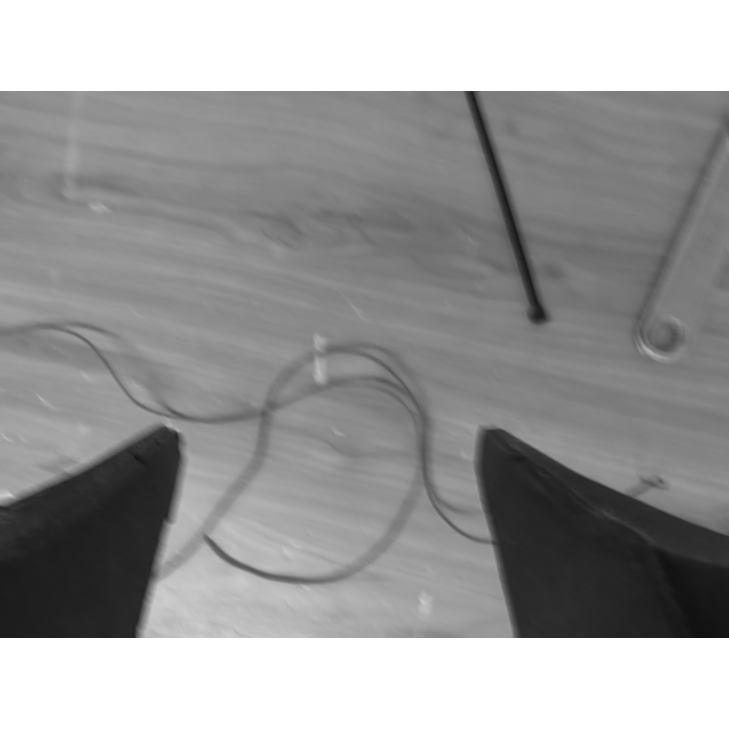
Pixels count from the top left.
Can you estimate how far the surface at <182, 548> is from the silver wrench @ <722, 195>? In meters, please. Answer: Around 0.346 m
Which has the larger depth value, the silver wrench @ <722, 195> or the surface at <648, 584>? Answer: The silver wrench @ <722, 195>
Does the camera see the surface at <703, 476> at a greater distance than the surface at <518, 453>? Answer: Yes
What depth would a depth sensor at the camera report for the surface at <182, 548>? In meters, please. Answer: Around 0.307 m
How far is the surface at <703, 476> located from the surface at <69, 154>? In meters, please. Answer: Around 0.395 m
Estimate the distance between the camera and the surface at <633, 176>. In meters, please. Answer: Around 0.315 m
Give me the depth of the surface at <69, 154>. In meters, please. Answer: Around 0.321 m
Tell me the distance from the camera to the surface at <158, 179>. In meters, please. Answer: Around 0.319 m
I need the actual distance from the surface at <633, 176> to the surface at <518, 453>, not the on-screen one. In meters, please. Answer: Around 0.253 m
